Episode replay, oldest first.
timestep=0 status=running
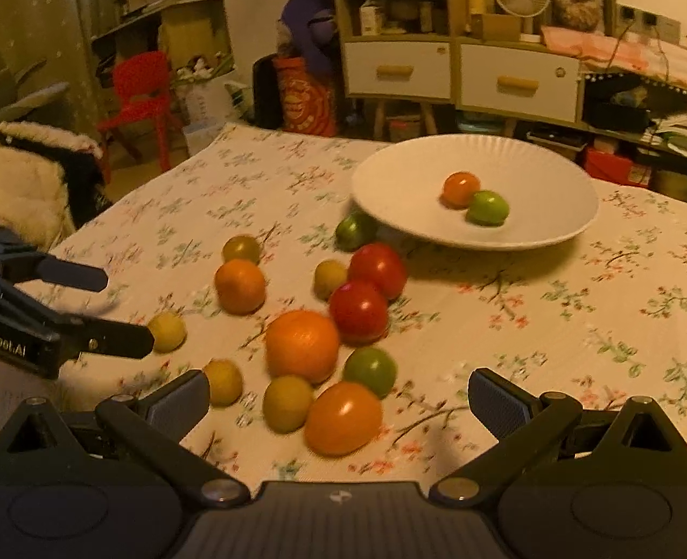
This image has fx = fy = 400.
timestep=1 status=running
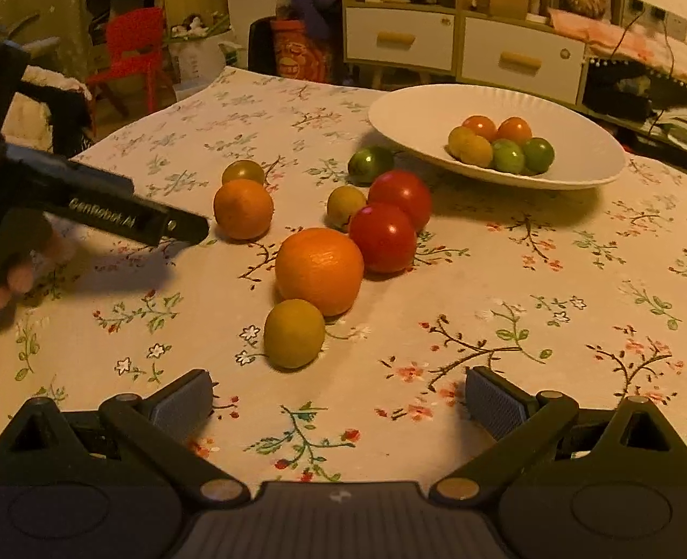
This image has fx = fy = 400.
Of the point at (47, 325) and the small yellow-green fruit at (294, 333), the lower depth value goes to the small yellow-green fruit at (294, 333).
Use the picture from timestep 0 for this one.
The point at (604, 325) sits twenty-two centimetres from the camera.
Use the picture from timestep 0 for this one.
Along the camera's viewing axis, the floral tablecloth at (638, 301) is twenty-three centimetres out.
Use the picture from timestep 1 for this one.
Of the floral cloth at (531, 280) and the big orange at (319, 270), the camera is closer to the big orange.
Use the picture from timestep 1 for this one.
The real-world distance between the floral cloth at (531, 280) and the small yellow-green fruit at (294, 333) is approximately thirteen centimetres.
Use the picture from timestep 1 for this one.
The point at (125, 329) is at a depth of nineteen centimetres.
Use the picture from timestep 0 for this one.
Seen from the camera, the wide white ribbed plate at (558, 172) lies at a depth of thirty-two centimetres.
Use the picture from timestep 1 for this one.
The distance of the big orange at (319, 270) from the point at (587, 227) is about twenty centimetres.
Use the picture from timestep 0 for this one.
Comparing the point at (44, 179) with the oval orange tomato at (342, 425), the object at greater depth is the point at (44, 179).
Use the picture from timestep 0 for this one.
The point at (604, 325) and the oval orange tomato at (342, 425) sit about eighteen centimetres from each other.
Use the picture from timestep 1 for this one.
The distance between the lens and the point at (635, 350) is sixteen centimetres.
